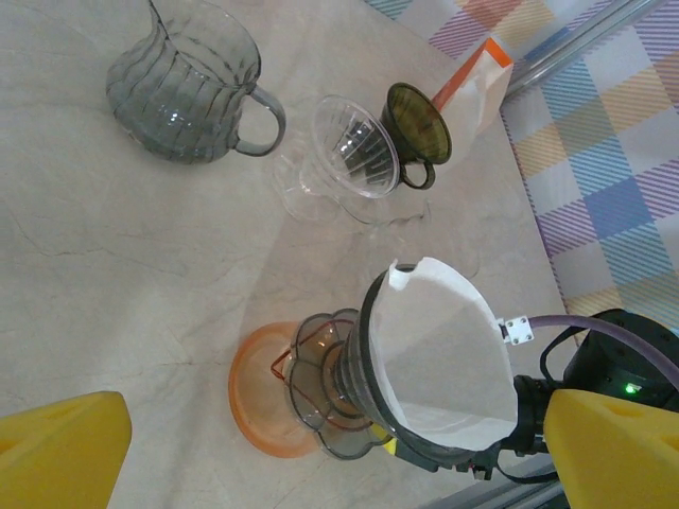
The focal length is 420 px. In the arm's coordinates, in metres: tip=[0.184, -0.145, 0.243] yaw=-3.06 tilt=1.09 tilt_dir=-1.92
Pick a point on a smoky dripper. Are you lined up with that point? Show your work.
Smoky dripper: pixel (331, 393)
Going straight down, the gripper lands at: (98, 451)
Gap right in the image ≈ 0.102 m
Gap up in the image ≈ 0.031 m
Image right, in the arm's axes = (cos(yaw), sin(yaw)) = (cos(-3.06), sin(-3.06)) = (-0.997, -0.082)
Image up, in the arm's axes = (-sin(yaw), cos(yaw)) = (0.082, -0.997)
Move = gap right · image right + gap up · image up = 0.102 · (-0.997, -0.082) + 0.031 · (0.082, -0.997) = (-0.099, -0.039) m
New position = tip + move = (0.184, -0.145) + (-0.099, -0.039) = (0.085, -0.184) m
Length of the move = √((-0.099)² + (-0.039)²) = 0.106 m
Lined up (within 0.02 m)? 0.106 ≥ 0.02, so no
